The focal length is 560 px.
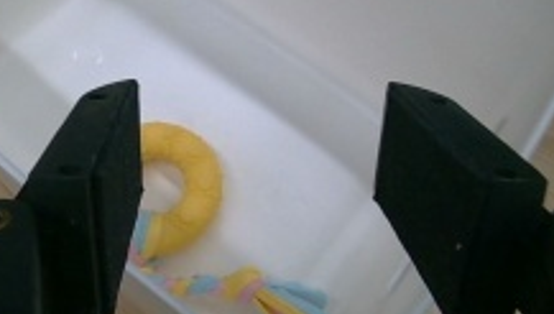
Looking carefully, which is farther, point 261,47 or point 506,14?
point 261,47

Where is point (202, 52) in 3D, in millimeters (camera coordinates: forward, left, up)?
(326, 45, 63)

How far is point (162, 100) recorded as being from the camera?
0.312 m

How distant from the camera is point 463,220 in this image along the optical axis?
0.081m

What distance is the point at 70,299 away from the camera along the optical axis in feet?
0.248

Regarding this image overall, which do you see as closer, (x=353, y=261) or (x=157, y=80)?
(x=353, y=261)

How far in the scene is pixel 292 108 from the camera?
317 millimetres

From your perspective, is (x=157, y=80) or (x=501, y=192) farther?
(x=157, y=80)

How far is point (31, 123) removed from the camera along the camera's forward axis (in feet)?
0.973

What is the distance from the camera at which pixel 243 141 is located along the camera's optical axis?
12.08 inches

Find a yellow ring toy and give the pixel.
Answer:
(179, 185)

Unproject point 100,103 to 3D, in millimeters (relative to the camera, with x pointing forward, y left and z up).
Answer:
(90, 30, 9)

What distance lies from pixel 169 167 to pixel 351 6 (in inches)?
4.94

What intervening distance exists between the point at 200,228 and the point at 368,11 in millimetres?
136

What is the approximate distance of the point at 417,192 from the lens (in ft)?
0.308

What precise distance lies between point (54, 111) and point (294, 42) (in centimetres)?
14.3

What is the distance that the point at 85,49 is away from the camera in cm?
32.0

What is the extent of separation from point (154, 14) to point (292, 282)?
18.0 centimetres
